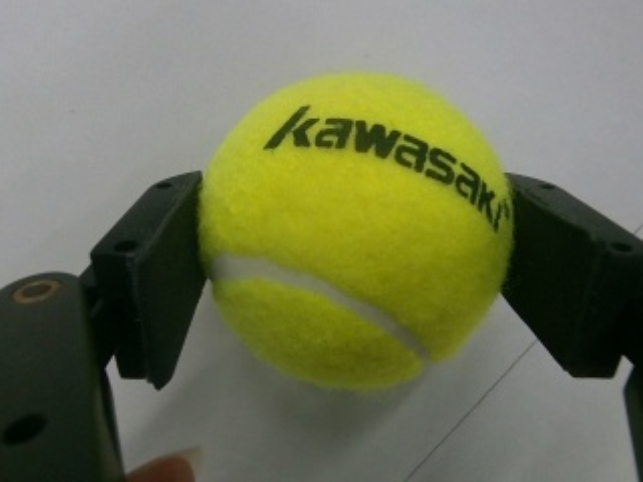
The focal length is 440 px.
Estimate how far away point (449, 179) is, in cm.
7.9
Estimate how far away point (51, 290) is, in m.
0.073
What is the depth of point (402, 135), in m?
0.080
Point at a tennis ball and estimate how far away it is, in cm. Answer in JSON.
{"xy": [354, 195], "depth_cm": 7.6}
